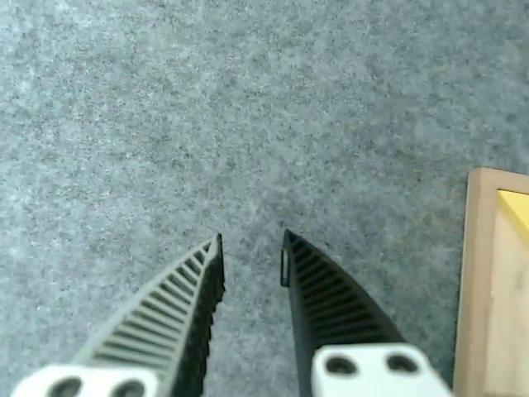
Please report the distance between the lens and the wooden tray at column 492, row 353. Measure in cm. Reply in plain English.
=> 18.4 cm.
